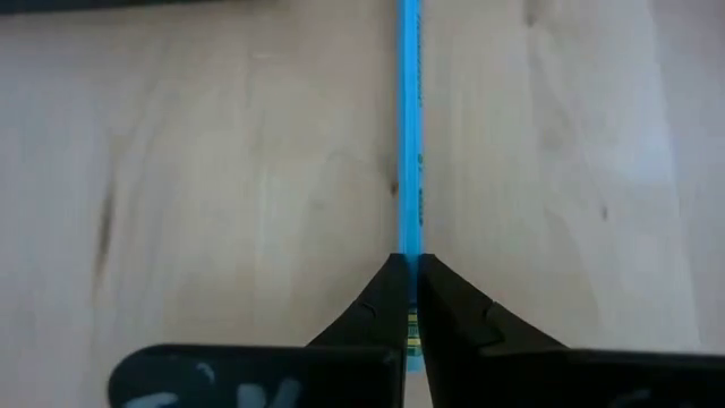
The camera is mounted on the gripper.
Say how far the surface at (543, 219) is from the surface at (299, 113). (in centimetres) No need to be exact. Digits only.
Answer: 8
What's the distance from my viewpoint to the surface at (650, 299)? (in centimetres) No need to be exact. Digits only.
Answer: 10
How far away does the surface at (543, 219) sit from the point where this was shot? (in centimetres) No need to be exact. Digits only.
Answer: 10
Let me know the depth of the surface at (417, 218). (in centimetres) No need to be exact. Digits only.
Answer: 10
